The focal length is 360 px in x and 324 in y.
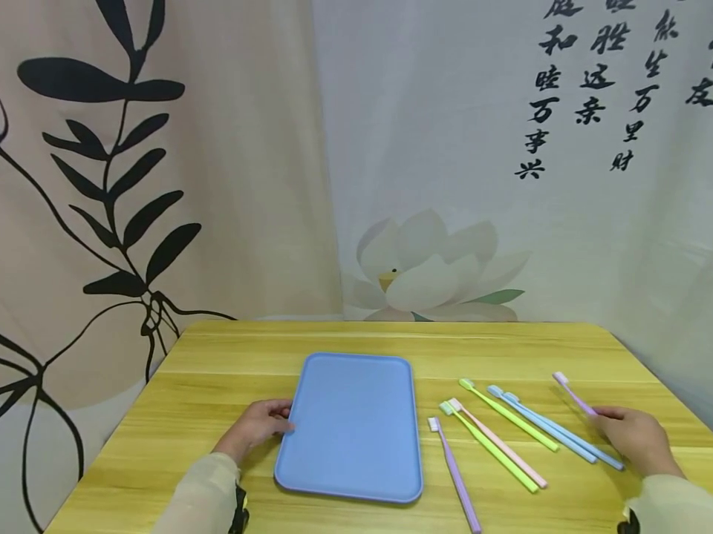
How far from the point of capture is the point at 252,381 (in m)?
0.70

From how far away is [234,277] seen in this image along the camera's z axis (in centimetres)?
80.6

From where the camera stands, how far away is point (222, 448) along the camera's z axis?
18.72 inches

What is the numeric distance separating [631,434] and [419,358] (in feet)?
1.13

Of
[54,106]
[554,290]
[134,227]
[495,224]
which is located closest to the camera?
[54,106]

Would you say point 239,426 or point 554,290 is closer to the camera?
point 239,426

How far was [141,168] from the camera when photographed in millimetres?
630

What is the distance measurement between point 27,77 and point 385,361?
79.6 centimetres

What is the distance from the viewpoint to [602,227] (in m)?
0.73

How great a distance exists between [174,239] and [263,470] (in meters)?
0.51

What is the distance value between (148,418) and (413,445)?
1.510 ft

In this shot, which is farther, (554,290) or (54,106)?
(554,290)

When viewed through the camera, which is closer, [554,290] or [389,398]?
[389,398]

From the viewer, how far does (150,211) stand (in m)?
0.67

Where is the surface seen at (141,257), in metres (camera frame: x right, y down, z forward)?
(-0.440, -0.022, 0.689)

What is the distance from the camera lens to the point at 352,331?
84.6 cm

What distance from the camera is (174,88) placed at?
1.918 feet

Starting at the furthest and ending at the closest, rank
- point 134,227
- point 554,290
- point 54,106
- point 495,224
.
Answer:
1. point 554,290
2. point 495,224
3. point 134,227
4. point 54,106

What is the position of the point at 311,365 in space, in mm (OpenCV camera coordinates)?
(-94, 225, 724)

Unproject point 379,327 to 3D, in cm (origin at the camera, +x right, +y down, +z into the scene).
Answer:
(5.2, 16.2, 86.3)

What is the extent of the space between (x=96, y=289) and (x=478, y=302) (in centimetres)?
78.5

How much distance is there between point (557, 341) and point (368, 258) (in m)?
0.46

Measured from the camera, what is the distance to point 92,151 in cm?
55.8
